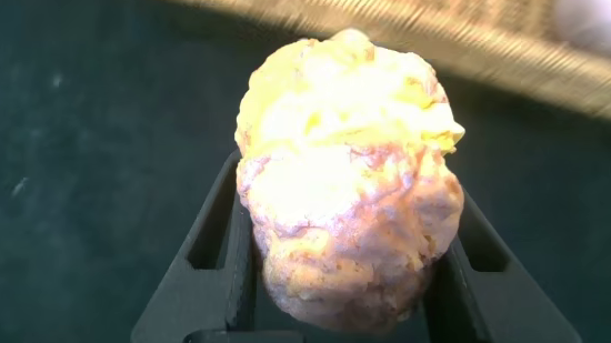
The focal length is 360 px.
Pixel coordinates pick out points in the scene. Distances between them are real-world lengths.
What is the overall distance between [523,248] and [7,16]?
0.381 m

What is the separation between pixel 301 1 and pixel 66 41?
15.2 cm

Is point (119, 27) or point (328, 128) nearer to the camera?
point (328, 128)

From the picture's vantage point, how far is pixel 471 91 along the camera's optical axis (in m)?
0.251

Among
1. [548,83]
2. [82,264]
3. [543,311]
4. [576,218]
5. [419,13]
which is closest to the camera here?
[543,311]

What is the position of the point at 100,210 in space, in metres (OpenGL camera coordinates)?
(-0.136, -0.026, -0.238)

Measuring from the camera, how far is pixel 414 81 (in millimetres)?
88

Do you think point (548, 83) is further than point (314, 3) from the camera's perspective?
Yes

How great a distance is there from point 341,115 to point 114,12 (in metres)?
0.211

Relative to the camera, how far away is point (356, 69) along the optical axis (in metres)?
0.087

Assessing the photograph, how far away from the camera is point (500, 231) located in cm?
26.1

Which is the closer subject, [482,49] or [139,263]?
[482,49]

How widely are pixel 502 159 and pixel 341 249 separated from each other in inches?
8.93

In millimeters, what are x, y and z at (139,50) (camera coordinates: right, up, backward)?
(-106, 77, -229)

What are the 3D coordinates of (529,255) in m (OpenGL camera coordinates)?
(0.166, -0.063, -0.266)

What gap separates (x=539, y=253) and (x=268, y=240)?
0.262 meters

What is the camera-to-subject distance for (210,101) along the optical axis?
9.31 inches

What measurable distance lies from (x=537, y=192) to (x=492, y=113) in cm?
6.8

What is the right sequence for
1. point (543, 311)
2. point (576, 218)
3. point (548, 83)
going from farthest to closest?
point (576, 218) → point (548, 83) → point (543, 311)

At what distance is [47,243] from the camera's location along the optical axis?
238mm

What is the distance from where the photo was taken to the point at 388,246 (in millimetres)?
75

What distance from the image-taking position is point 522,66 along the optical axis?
0.649ft

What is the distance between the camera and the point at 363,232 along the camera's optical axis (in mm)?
74
